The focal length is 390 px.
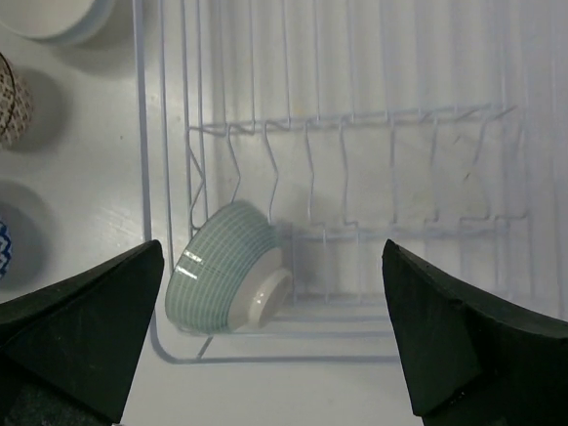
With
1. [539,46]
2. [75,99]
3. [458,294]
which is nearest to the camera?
[458,294]

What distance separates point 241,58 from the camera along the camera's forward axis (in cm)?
37.7

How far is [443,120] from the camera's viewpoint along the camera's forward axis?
359 millimetres

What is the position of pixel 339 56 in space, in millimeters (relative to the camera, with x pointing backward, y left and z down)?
(-367, -53, -152)

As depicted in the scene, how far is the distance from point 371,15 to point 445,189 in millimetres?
181

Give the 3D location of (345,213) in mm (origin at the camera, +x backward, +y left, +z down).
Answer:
(-372, -60, 0)

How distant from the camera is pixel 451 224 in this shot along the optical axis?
361 mm

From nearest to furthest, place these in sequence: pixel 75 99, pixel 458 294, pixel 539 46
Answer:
pixel 458 294, pixel 539 46, pixel 75 99

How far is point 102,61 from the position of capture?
39.3 cm

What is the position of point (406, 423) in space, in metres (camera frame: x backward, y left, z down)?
(-0.373, -0.119, 0.204)

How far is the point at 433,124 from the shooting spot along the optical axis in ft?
1.18

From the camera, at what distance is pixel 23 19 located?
1.156 feet

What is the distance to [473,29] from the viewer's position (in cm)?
35.3

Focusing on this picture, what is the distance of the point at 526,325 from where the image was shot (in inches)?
2.87

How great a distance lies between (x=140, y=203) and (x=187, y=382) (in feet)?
0.62

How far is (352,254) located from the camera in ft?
1.22

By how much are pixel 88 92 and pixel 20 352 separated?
1.277ft

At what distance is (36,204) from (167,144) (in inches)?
6.32

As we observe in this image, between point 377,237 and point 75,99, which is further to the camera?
point 75,99

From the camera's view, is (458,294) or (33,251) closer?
(458,294)

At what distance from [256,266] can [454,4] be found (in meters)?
0.31

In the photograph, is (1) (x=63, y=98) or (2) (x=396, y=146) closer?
(2) (x=396, y=146)

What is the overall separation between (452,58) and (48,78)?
1.352 feet
